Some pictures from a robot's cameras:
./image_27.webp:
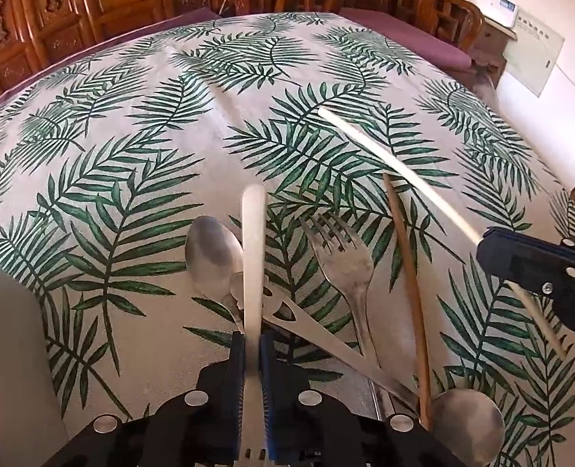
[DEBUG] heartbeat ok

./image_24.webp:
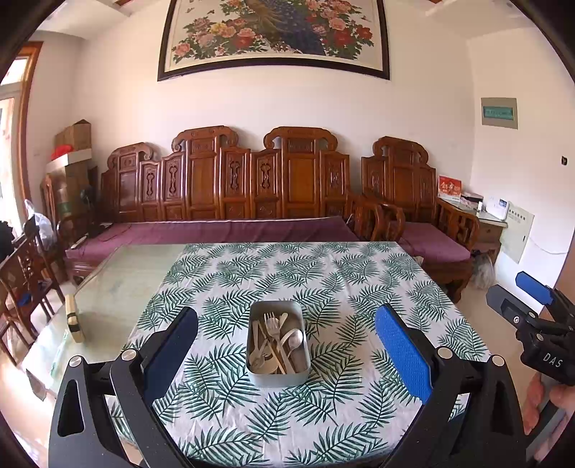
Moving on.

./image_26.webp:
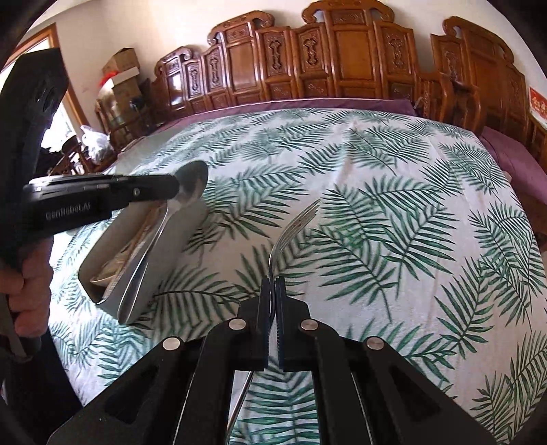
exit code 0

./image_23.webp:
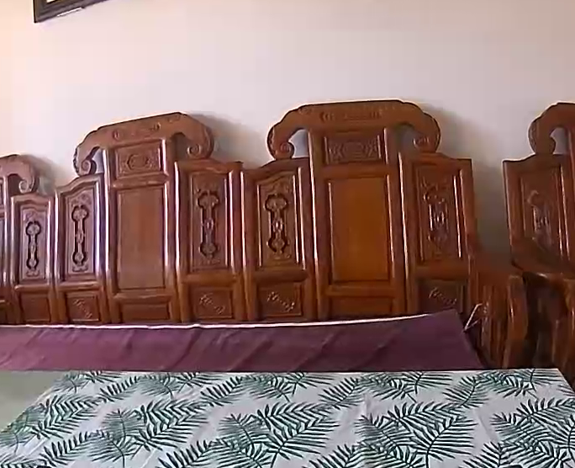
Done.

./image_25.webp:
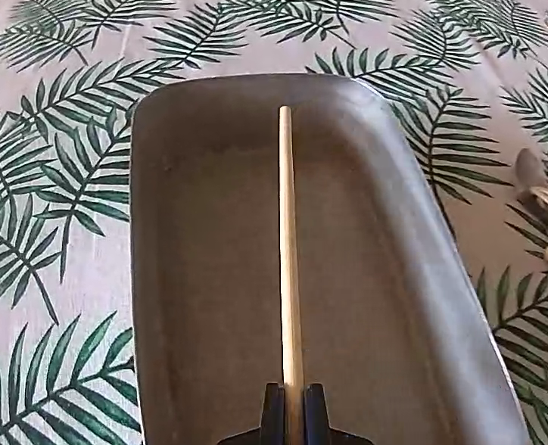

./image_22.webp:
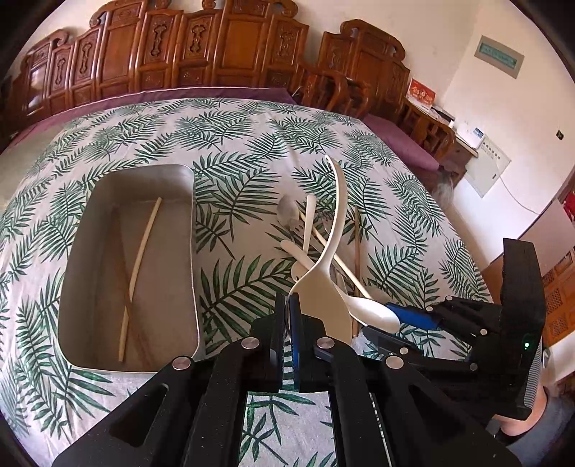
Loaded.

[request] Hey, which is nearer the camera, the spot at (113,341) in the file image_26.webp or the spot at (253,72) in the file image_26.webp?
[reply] the spot at (113,341) in the file image_26.webp
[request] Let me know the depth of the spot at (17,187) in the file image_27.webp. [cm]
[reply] ~17.5 centimetres
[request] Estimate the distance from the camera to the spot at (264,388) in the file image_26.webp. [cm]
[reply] ~13.3 centimetres
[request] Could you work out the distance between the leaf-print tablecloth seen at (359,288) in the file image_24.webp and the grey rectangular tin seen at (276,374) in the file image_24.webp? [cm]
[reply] ~41.4 centimetres
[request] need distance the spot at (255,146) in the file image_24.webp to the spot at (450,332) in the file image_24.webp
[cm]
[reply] ~155.3 centimetres
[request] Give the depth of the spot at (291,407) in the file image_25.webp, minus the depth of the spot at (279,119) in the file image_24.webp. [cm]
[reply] -129.7 centimetres
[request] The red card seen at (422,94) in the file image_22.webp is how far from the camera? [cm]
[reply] ~115.9 centimetres
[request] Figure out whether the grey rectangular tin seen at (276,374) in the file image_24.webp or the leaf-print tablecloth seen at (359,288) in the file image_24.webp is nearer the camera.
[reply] the grey rectangular tin
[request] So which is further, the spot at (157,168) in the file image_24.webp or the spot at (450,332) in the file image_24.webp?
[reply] the spot at (157,168) in the file image_24.webp
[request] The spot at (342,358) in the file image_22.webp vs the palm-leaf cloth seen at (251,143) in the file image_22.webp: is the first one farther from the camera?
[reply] nope
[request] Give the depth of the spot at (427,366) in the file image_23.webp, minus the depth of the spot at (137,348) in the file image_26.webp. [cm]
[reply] 96.9 centimetres
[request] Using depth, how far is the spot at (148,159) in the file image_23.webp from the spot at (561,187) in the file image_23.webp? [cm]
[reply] ~132.0 centimetres
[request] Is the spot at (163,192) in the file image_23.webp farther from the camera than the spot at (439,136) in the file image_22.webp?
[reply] yep
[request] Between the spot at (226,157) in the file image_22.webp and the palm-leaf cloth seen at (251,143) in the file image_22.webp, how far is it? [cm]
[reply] ~7.2 centimetres
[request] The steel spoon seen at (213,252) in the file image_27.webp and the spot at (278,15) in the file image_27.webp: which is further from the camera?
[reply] the spot at (278,15) in the file image_27.webp
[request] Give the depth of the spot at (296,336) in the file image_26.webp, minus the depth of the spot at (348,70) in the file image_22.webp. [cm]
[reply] -93.7 centimetres
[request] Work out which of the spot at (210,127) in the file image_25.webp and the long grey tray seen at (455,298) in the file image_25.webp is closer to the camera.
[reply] the long grey tray seen at (455,298) in the file image_25.webp
